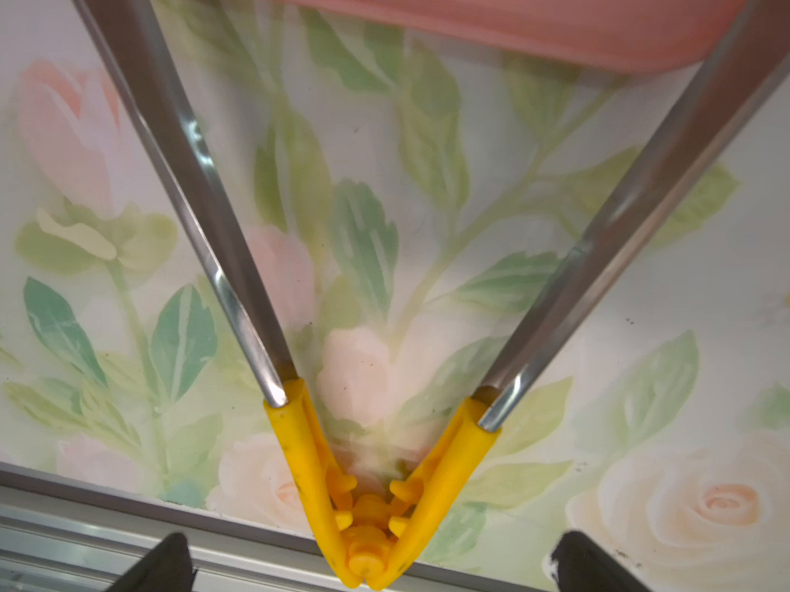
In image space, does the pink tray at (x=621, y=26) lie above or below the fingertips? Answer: In the image, the pink tray at (x=621, y=26) is above the fingertips.
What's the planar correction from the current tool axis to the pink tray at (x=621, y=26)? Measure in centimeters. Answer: You'd move 6.5 cm to the right and 11.1 cm up.
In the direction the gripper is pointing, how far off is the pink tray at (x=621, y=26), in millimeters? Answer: 63 mm ahead.
